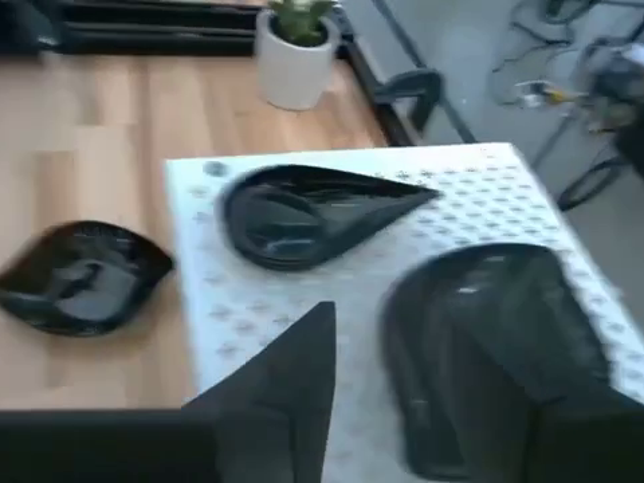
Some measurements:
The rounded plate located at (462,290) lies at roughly 17.5 cm from the camera.
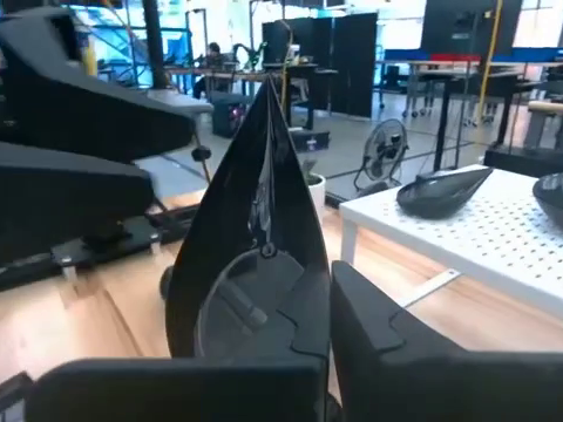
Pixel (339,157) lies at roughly 398.4 cm from the camera.
